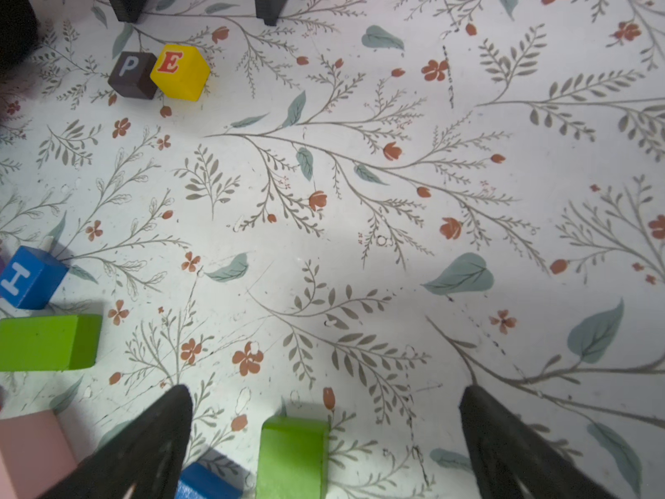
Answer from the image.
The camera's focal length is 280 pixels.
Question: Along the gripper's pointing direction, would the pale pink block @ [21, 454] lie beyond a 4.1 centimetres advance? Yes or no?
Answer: No

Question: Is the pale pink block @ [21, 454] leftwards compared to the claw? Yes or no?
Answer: Yes

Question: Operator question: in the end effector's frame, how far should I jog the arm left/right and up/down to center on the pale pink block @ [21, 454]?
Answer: Left by 15.5 centimetres; down by 6.3 centimetres

